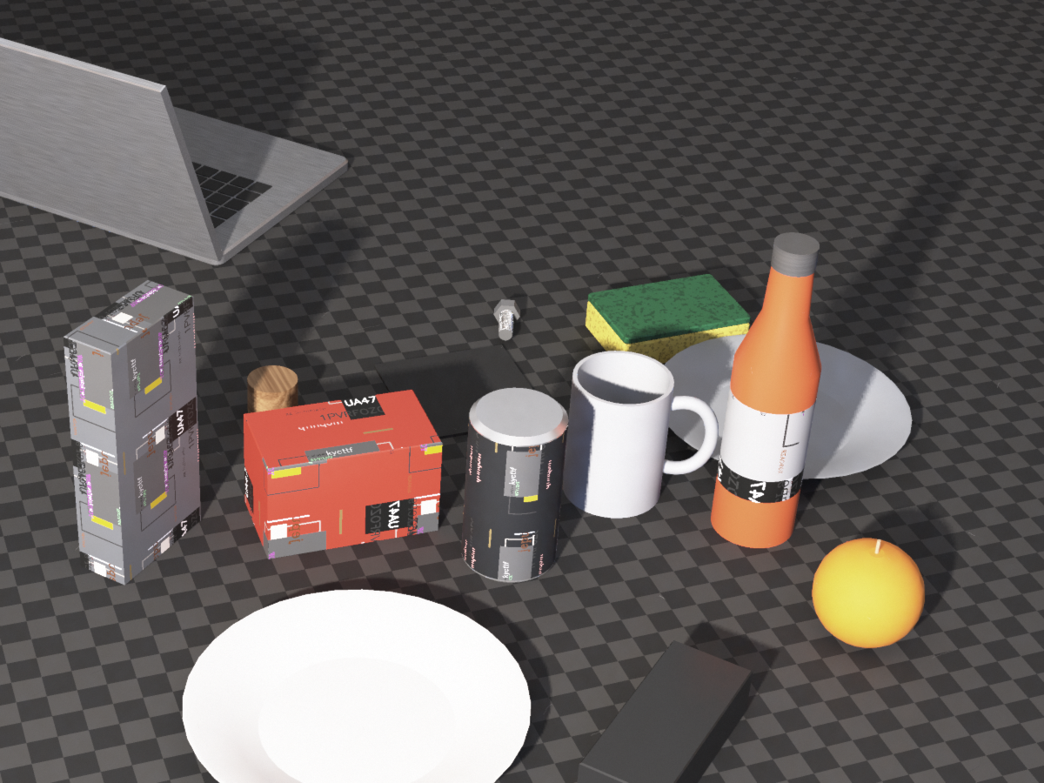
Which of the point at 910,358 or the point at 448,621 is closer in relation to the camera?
the point at 448,621

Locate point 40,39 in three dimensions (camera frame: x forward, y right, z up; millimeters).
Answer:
(2044, -498, 364)

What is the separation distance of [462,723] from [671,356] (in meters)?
0.464

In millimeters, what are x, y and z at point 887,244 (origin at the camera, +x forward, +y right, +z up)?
(1791, 332, 133)

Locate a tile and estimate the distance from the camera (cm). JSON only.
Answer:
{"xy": [452, 383], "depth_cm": 155.1}

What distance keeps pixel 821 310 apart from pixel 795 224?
0.493 ft

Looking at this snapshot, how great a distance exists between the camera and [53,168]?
5.513 feet

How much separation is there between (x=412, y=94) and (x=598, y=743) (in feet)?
3.191

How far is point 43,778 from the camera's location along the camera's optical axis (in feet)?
3.849

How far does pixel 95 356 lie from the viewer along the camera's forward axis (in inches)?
48.46

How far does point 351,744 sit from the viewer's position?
1208 mm

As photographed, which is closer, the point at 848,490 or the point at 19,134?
the point at 848,490

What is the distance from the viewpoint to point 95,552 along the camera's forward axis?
1.323 meters

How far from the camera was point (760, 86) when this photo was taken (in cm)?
206.1

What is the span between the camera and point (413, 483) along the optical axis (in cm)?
136.5

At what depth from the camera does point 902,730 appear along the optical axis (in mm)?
1255

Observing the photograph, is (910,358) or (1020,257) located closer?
(910,358)

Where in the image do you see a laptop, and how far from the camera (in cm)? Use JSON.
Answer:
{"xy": [141, 158], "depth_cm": 160.4}

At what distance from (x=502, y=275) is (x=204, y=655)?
0.564m
